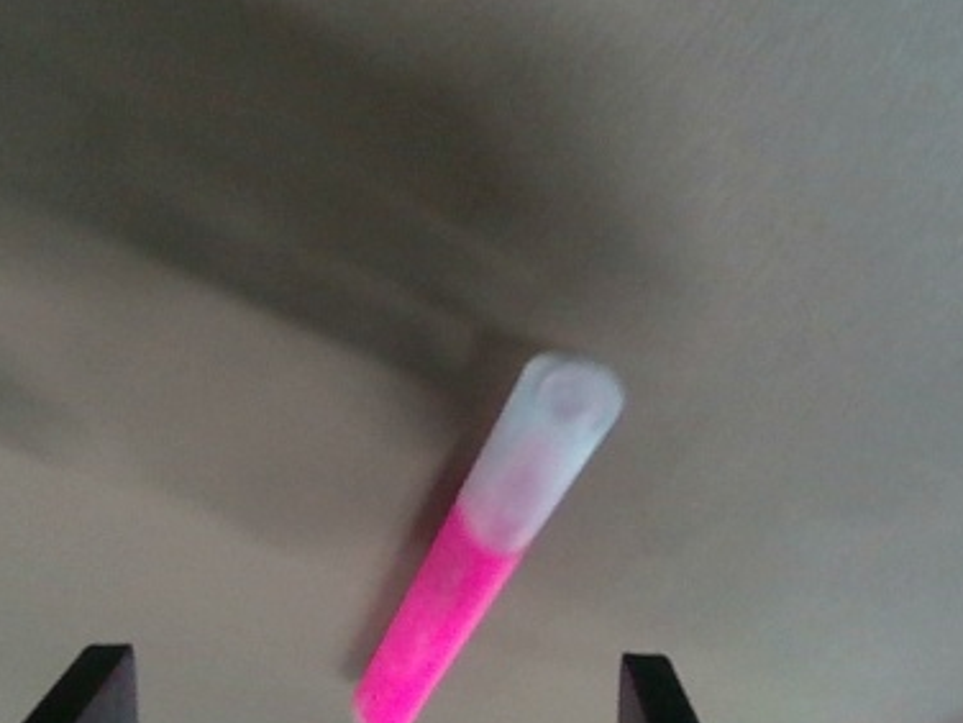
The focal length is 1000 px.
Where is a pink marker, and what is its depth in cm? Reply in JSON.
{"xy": [564, 406], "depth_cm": 14.9}
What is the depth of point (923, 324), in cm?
13.6
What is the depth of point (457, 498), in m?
0.172
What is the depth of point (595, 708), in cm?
24.4
